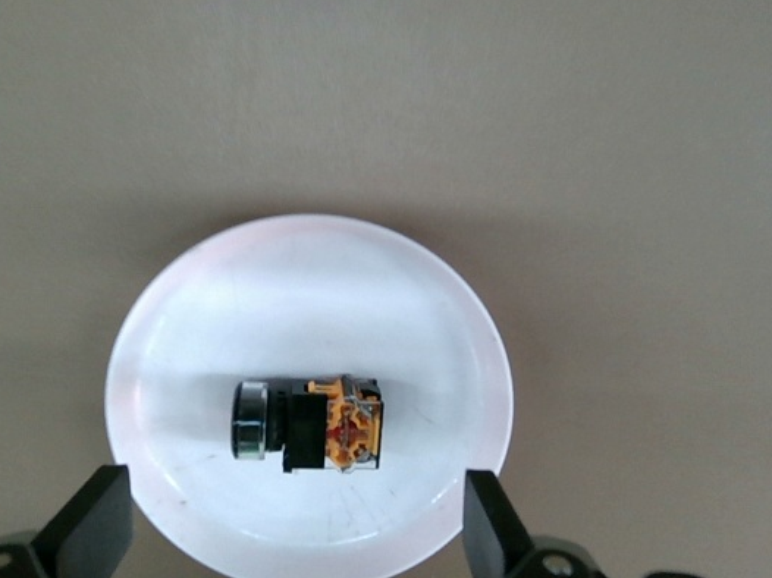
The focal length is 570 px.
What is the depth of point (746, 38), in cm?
24.3
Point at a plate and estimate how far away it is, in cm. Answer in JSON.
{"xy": [285, 295], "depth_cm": 26.1}
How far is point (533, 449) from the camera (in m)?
0.281
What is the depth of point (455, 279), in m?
0.248
